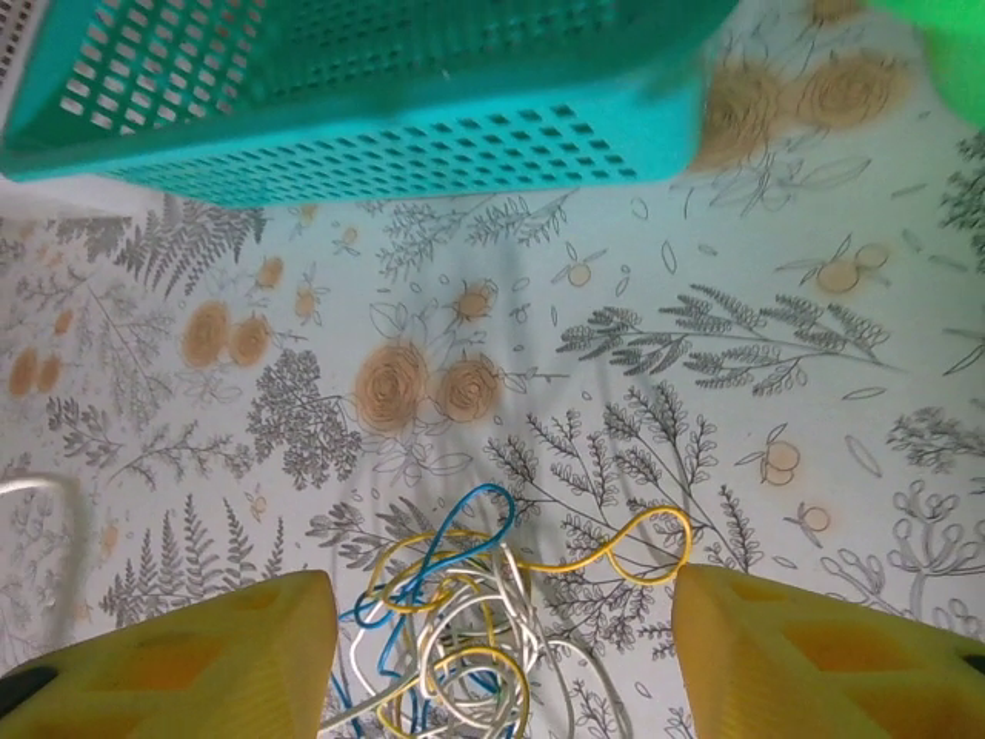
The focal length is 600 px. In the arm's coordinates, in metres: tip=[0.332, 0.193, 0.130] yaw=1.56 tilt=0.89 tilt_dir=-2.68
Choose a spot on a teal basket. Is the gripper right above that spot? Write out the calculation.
Teal basket: pixel (487, 80)
Where the gripper would land: (683, 583)
Offset right in the image ≈ -0.006 m
Offset up in the image ≈ 0.112 m
Image right, in the arm's axes = (cos(yaw), sin(yaw)) = (cos(1.56), sin(1.56)) = (0.011, 1.000)
Image up, in the arm's axes = (-sin(yaw), cos(yaw)) = (-1.000, 0.011)
Move = offset right × image right + offset up × image up = -0.006 × (0.011, 1.000) + 0.112 × (-1.000, 0.011) = (-0.112, -0.005) m
Goal = tip + move = (0.332, 0.193) + (-0.112, -0.005) = (0.220, 0.188) m
Distance to move = √((-0.112)² + (-0.005)²) = 0.112 m
Lined up (within 0.02 m)? 0.112 ≥ 0.02, so no
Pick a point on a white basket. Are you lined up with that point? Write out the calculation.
White basket: pixel (66, 196)
Where the gripper would land: (683, 583)
Offset right in the image ≈ -0.326 m
Offset up in the image ≈ 0.223 m
Image right, in the arm's axes = (cos(yaw), sin(yaw)) = (cos(1.56), sin(1.56)) = (0.011, 1.000)
Image up, in the arm's axes = (-sin(yaw), cos(yaw)) = (-1.000, 0.011)
Move = offset right × image right + offset up × image up = -0.326 × (0.011, 1.000) + 0.223 × (-1.000, 0.011) = (-0.227, -0.324) m
Goal = tip + move = (0.332, 0.193) + (-0.227, -0.324) = (0.105, -0.131) m
Distance to move = √((-0.227)² + (-0.324)²) = 0.396 m
Lined up (within 0.02 m)? 0.396 ≥ 0.02, so no
